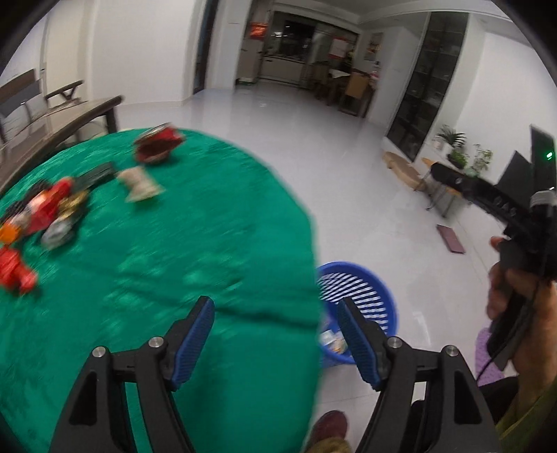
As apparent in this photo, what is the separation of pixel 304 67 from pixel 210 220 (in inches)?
223.78

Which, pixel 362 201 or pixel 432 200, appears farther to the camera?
pixel 432 200

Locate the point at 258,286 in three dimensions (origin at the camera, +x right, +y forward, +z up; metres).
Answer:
(-0.014, 0.172, -0.037)

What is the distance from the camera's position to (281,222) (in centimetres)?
24.1

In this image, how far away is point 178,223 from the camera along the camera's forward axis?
0.693 ft

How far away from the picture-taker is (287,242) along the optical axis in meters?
0.221

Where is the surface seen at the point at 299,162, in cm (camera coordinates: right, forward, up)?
(16.6, 137.6, 53.7)

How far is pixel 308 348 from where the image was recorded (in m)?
0.147

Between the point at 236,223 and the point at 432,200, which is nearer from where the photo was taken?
the point at 236,223

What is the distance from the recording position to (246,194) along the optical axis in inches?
10.41

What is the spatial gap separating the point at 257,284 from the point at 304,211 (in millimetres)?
133

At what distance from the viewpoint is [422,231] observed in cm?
118.5

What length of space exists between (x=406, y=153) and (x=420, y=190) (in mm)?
727

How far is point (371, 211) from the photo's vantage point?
1.172 meters

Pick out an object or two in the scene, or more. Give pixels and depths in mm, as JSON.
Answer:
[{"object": "green-clothed table", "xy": [157, 279], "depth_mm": 162}, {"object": "red crushed can", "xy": [157, 146], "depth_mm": 262}, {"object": "pale wrapper", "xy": [139, 183], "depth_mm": 210}]

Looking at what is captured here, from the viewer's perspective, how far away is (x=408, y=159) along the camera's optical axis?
1.979m

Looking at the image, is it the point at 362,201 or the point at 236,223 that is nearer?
the point at 236,223

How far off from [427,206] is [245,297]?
187.6 centimetres
